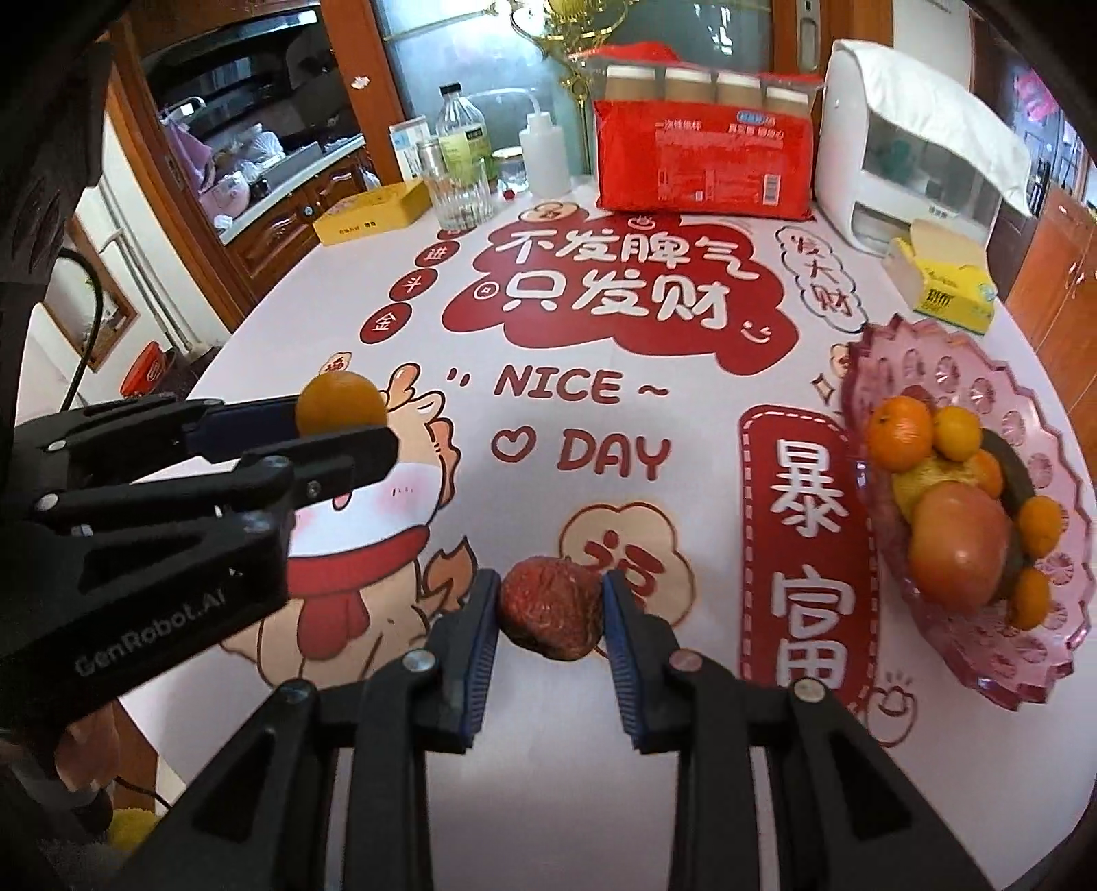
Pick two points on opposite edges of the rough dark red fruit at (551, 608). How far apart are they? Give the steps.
Actual span ≈ 2.6 cm
Endpoints: (542, 655), (562, 558)
Apparent span = √((562 − 542)² + (655 − 558)²) = 99 px
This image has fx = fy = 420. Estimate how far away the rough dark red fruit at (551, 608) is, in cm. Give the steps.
Distance from the camera = focal length × actual span / apparent span = 420 × 2.6 / 99 = 11.0 cm
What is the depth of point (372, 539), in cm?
24.9
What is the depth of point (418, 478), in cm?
27.0
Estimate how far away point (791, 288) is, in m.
0.332
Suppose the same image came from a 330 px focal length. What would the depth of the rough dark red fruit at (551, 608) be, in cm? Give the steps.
Distance from the camera = focal length × actual span / apparent span = 330 × 2.6 / 99 = 8.7 cm
